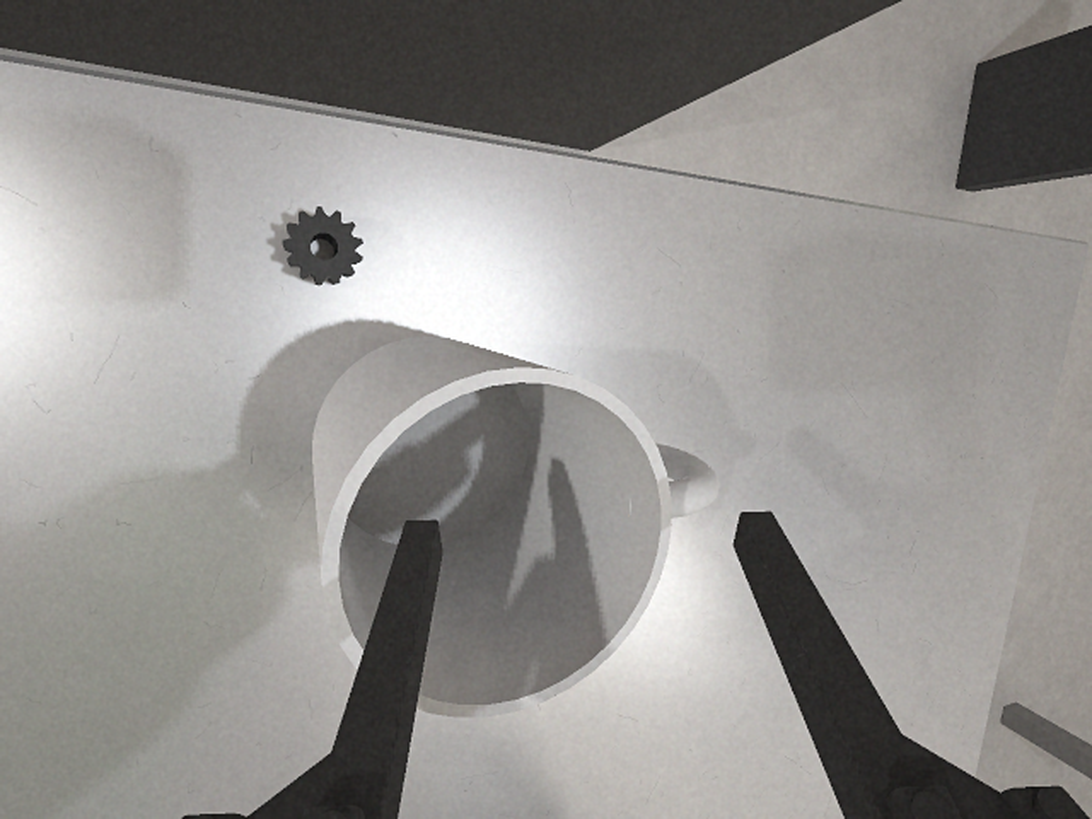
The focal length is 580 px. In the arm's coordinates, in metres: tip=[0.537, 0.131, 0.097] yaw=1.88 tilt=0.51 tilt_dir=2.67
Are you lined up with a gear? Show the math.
Gear: pixel (335, 232)
Going straight down, the gripper lands at: (466, 431)
Gap right in the image: about -0.039 m
Gap up in the image: about 0.065 m
Image right, in the arm's axes = (cos(yaw), sin(yaw)) = (cos(1.88), sin(1.88)) = (-0.304, 0.953)
Image up, in the arm's axes = (-sin(yaw), cos(yaw)) = (-0.953, -0.304)
Move = gap right * image right + gap up * image up = -0.039 * (-0.304, 0.953) + 0.065 * (-0.953, -0.304) = (-0.050, -0.057) m
New position = tip + move = (0.537, 0.131) + (-0.050, -0.057) = (0.487, 0.074) m
Distance to move = sqrt((-0.050)^2 + (-0.057)^2) = 0.076 m
Lined up (within 0.02 m)? 0.076 >= 0.02, so no
